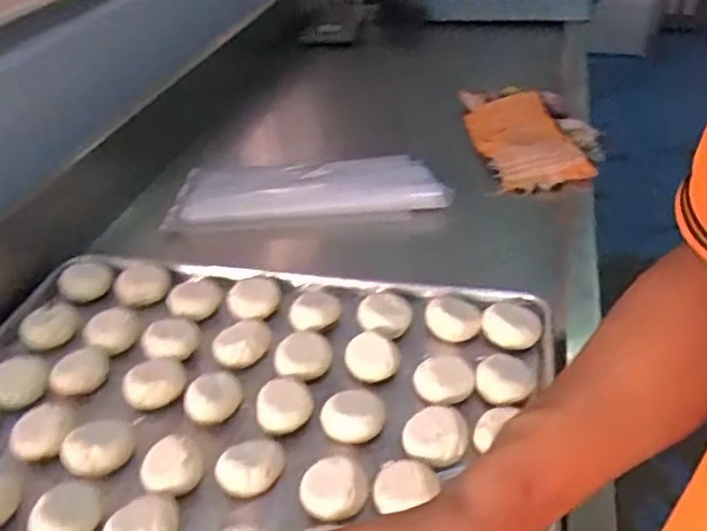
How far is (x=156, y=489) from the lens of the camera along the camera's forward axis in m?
0.583

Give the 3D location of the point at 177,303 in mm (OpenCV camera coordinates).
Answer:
(-204, 44, 785)

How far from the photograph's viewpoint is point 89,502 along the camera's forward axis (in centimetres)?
58.2

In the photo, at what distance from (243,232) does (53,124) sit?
1.639 feet

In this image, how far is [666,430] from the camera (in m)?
0.372

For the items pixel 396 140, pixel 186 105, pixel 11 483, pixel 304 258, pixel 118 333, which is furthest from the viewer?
pixel 396 140

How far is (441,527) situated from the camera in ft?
0.987

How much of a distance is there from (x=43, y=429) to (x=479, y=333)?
44.7 cm

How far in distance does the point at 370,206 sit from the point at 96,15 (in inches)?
23.07

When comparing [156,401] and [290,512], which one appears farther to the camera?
[156,401]

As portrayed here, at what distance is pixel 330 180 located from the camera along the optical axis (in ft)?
3.423

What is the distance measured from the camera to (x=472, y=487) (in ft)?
1.035

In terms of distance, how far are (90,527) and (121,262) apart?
386 millimetres

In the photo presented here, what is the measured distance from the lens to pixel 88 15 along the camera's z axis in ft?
3.662

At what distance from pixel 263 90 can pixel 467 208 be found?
71.6 centimetres

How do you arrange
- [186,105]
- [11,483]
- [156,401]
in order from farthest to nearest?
[186,105]
[156,401]
[11,483]

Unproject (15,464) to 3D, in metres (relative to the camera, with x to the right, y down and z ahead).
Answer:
(-0.307, 0.181, 0.616)

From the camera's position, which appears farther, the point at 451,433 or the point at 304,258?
the point at 304,258

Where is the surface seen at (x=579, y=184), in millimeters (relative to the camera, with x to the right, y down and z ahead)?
(340, -121, 1020)

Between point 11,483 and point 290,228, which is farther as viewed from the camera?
point 290,228

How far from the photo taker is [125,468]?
2.053ft

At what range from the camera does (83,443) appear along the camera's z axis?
61.2 cm

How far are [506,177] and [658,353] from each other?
28.73 inches
